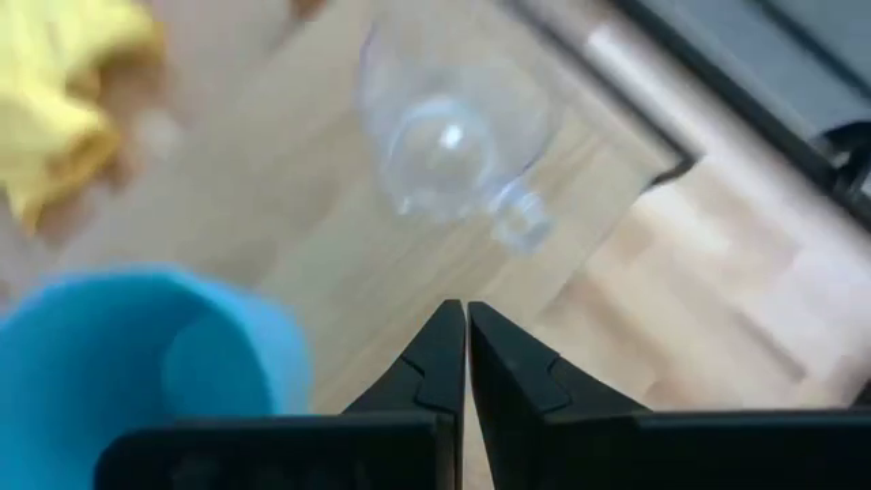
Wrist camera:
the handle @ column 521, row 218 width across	33 millimetres
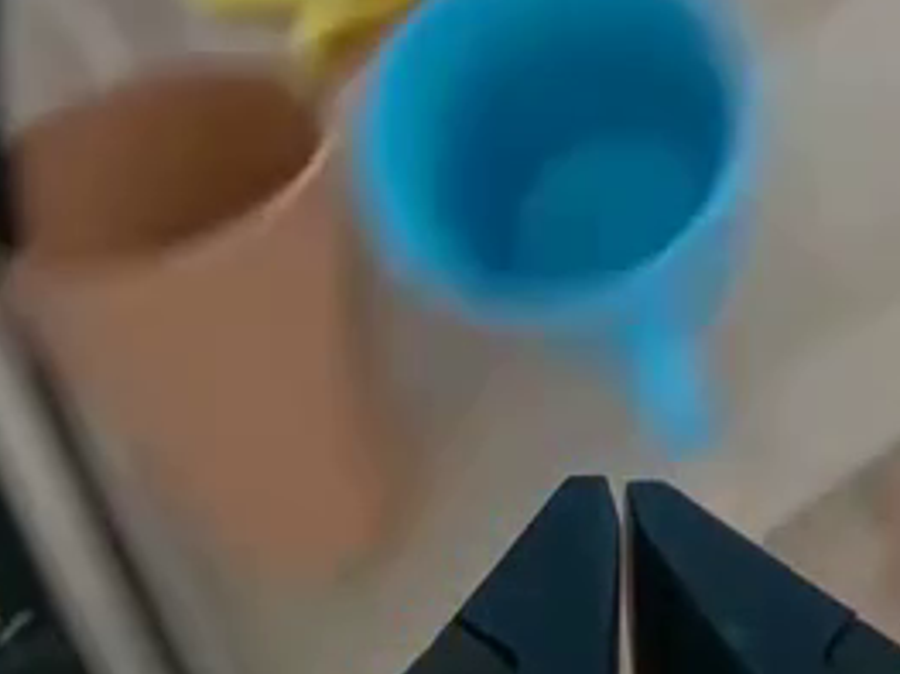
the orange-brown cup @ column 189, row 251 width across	67 millimetres
